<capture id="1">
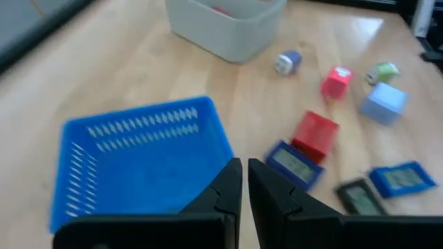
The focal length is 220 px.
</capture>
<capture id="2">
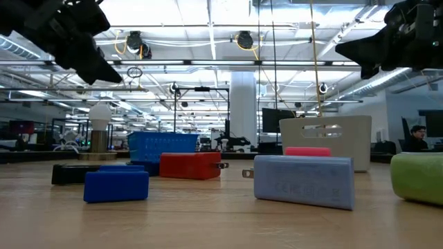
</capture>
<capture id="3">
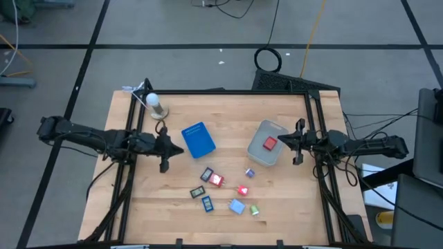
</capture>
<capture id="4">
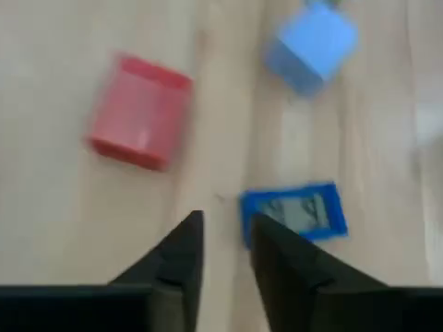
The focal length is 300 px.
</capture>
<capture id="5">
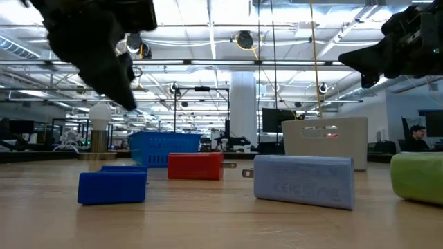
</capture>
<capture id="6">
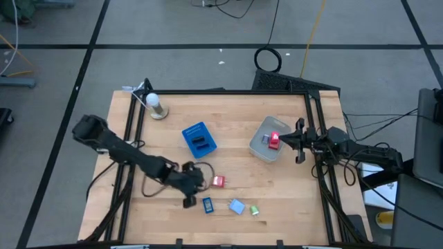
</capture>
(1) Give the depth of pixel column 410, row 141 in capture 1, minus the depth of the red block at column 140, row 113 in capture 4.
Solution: 14.8 cm
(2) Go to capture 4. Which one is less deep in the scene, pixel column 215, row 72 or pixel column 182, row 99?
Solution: pixel column 182, row 99
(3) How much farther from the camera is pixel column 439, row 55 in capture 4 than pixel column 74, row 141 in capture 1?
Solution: 6.4 cm
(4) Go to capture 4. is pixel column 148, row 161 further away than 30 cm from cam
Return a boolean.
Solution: false
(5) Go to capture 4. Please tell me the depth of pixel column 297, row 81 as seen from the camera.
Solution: ~22.2 cm
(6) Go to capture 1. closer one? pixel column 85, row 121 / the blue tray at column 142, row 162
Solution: pixel column 85, row 121
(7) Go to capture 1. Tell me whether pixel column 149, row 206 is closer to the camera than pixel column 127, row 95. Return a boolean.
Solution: true
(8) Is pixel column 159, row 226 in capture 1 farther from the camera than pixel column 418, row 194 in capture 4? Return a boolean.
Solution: false
